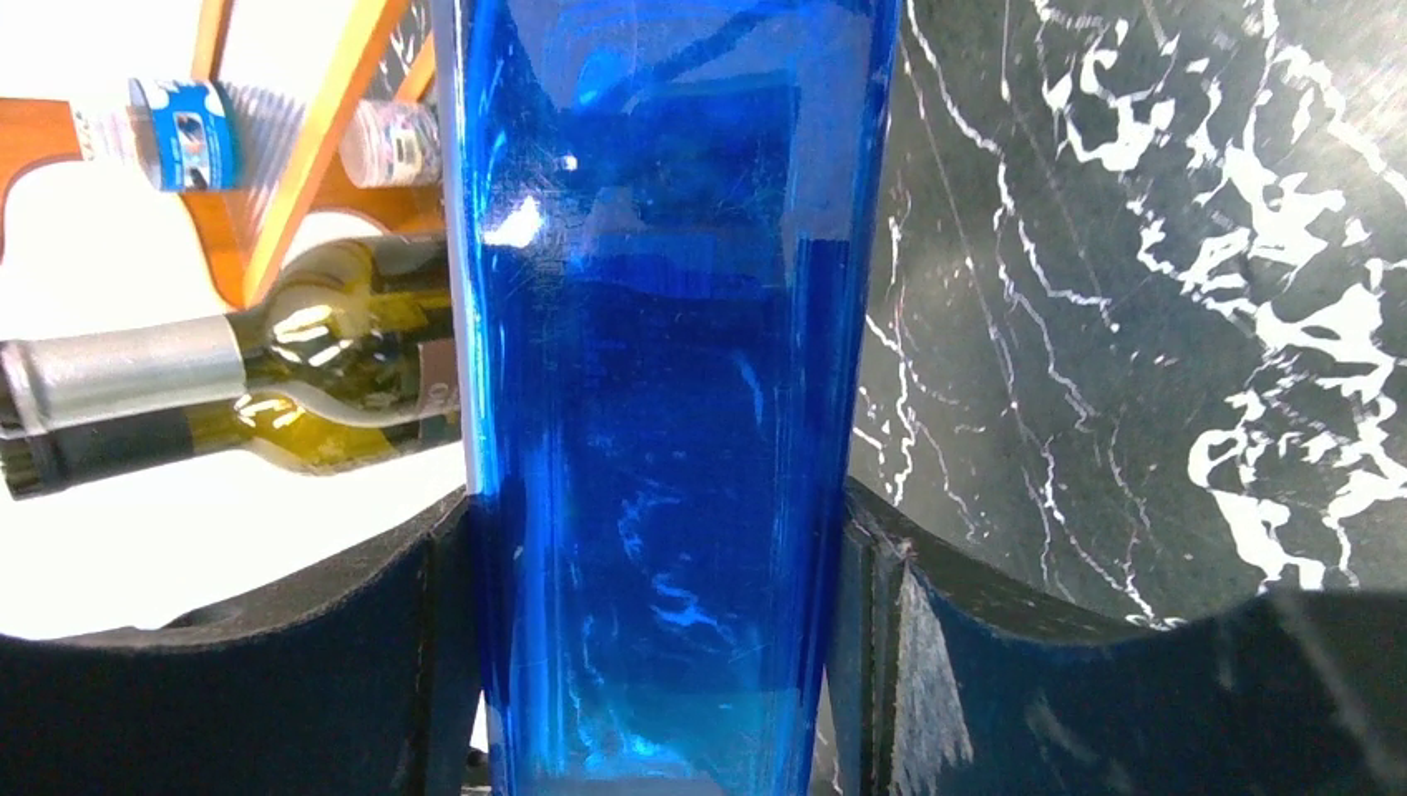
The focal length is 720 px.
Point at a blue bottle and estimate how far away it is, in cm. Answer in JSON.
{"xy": [666, 125], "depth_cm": 9.5}
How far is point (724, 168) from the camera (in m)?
0.097
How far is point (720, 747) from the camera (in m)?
0.119
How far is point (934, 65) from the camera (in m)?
0.275
